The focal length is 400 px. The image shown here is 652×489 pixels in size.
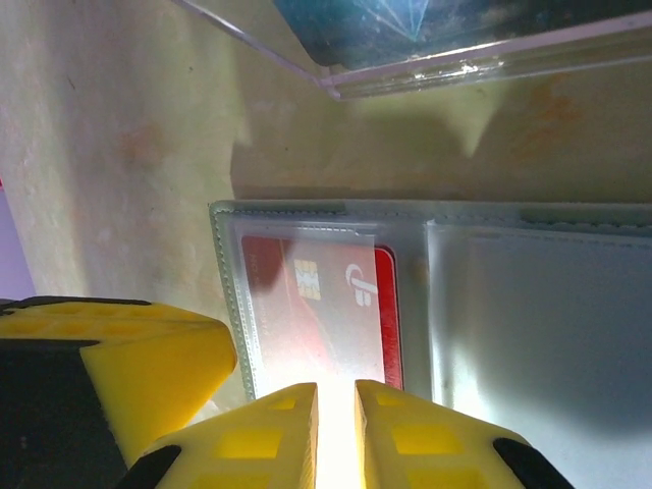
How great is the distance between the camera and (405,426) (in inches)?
2.76

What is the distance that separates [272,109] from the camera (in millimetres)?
114

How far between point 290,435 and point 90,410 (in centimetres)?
5.7

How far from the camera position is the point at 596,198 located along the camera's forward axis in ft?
0.218

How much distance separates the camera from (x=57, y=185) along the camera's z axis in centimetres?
28.7

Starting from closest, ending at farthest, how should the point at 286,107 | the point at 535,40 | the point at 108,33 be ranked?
the point at 535,40 < the point at 286,107 < the point at 108,33

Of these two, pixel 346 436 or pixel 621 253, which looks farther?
pixel 346 436

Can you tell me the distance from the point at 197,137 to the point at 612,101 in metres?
0.126

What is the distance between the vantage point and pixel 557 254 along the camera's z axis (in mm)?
71

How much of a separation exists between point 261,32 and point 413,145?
57mm

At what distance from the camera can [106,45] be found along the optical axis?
0.175 meters

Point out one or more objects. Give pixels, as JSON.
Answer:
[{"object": "clear plastic box", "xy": [428, 42]}]

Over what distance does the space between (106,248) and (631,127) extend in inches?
10.39

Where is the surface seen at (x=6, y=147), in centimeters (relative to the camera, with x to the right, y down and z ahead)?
(-30.1, -9.2, 36.7)

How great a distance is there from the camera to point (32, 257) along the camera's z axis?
42.9 cm

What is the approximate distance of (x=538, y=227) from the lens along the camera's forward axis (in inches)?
2.88

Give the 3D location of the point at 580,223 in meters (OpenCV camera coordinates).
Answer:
(0.044, -0.004, 0.069)

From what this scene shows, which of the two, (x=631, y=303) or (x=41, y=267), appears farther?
(x=41, y=267)
